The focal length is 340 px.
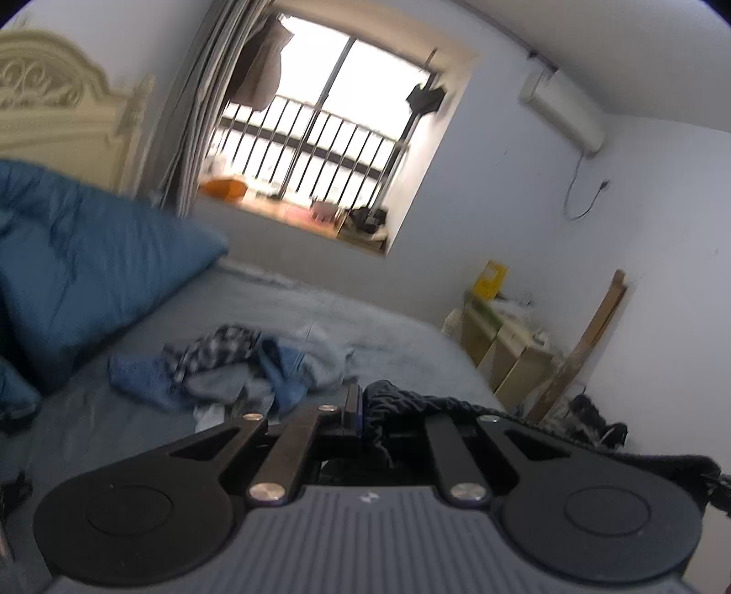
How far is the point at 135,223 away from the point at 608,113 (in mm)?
3603

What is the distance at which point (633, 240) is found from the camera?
1874 mm

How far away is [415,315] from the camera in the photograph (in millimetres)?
2848

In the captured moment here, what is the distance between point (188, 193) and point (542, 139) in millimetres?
2790

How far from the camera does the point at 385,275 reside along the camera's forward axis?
8.828ft

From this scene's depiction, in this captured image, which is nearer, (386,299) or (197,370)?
(197,370)

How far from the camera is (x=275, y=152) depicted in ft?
9.448

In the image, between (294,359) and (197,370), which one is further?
(294,359)

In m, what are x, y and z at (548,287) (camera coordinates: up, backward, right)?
(0.216, -2.620, 1.524)

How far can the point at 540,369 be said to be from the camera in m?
2.131

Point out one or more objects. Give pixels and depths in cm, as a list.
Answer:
- wooden board (590, 334): 204.2 cm
- blue duvet (82, 265): 69.8 cm
- cream bedside cabinet (503, 347): 227.5 cm

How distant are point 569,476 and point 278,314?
146.1cm

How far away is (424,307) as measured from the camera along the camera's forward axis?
2.834m

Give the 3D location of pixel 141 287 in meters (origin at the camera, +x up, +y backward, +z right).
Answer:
(0.082, -0.930, -0.731)

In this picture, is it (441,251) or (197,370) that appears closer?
(197,370)

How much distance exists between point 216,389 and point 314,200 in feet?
7.926

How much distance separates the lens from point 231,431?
3.46 inches

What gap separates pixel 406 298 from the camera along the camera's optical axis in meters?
2.787
